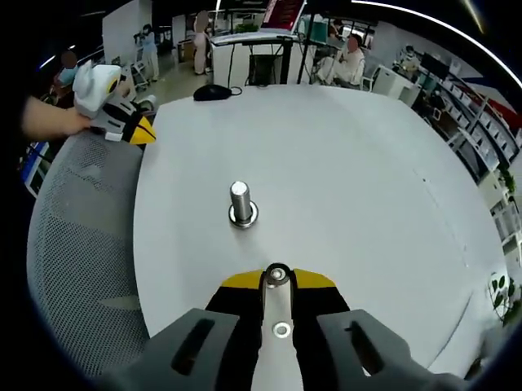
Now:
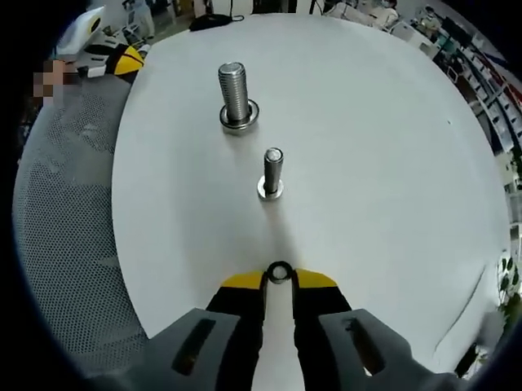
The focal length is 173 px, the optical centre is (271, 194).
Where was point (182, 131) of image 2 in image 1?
[197, 220]
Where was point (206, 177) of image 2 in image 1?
[220, 261]
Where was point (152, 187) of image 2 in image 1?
[175, 263]
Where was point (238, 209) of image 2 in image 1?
hidden
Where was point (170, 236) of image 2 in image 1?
[193, 301]
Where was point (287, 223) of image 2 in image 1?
[279, 295]
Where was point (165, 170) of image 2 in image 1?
[186, 251]
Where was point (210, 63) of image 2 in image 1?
[215, 149]
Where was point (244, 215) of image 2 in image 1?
hidden
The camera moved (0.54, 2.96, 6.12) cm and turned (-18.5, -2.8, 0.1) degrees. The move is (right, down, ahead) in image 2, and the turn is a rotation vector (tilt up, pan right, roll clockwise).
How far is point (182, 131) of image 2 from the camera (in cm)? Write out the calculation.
Match in image 1: (197, 220)
Lens distortion: too large to triangulate
Estimated depth ≈ 15.2 cm
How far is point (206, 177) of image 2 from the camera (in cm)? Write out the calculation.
Match in image 1: (220, 261)
Lens distortion: too large to triangulate
Estimated depth ≈ 13.8 cm
